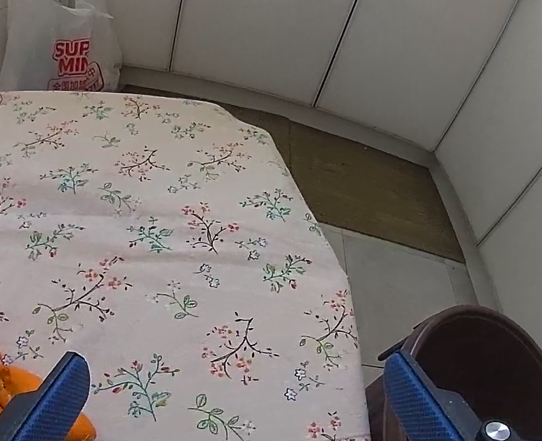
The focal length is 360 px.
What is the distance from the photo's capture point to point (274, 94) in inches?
37.46

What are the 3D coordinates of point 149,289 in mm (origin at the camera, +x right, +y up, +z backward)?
(-91, -51, -259)

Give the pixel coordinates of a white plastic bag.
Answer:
[62, 30]

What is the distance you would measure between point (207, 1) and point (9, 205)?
0.721 meters

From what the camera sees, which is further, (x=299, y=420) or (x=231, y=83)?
(x=231, y=83)

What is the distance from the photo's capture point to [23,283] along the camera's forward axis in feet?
0.739

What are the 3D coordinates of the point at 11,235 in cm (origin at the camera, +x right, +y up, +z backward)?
(-21.7, -0.8, -24.9)

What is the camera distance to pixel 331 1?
0.755m

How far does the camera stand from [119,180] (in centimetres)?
32.8

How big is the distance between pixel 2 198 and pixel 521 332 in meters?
0.538

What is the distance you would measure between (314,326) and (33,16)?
79.4 cm

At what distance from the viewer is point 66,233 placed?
26.7 cm

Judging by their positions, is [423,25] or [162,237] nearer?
[162,237]

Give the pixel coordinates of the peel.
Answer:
[3,395]

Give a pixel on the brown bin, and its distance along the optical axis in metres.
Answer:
[506,371], 0.322 metres

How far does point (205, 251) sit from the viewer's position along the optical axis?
298mm

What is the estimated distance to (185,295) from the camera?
10.47 inches

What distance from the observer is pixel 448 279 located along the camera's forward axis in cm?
78.4

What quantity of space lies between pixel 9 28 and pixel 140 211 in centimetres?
67.8
